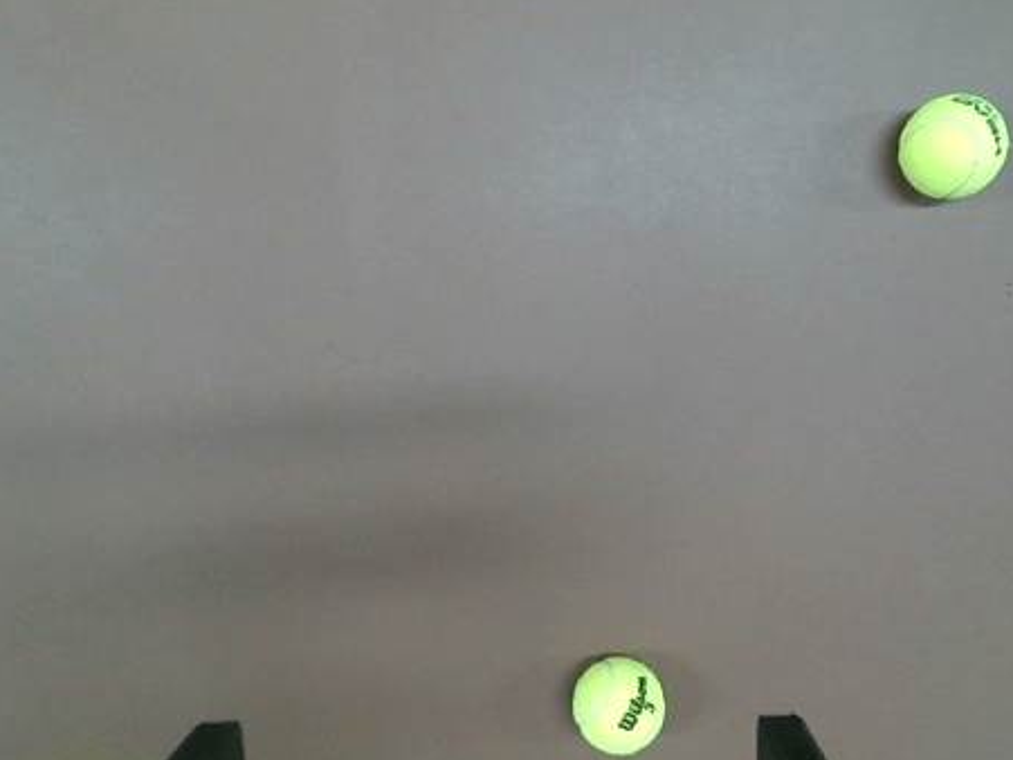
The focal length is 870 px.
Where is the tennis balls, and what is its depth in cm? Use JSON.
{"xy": [621, 704], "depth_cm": 61.8}
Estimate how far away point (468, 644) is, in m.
0.673
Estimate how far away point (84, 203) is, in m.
0.614
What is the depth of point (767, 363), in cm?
63.3
